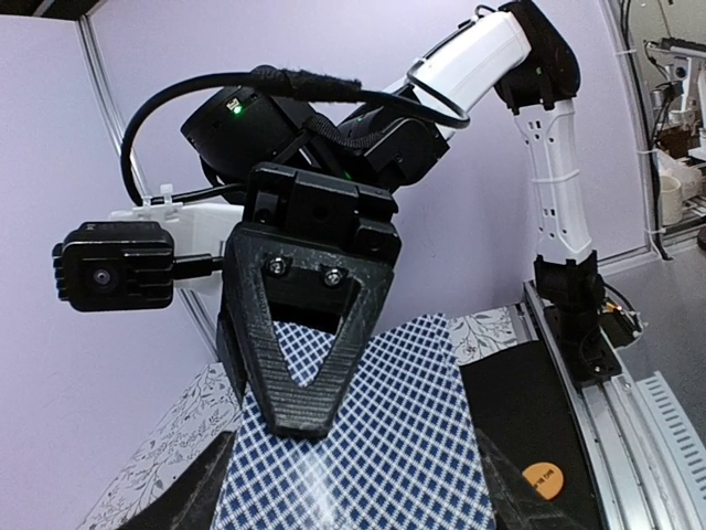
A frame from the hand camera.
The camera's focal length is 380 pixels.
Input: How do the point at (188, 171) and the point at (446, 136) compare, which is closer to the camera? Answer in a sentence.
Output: The point at (446, 136) is closer.
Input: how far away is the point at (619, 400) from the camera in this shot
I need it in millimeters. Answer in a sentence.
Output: That's 349 millimetres.
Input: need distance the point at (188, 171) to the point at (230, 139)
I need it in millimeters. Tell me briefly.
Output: Roughly 633 millimetres in a straight line.
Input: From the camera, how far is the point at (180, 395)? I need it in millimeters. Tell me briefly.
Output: Roughly 754 millimetres.
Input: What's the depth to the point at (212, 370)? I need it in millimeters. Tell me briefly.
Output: About 820 millimetres.
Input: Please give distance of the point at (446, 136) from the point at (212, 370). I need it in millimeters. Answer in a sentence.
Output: They're about 769 millimetres apart.
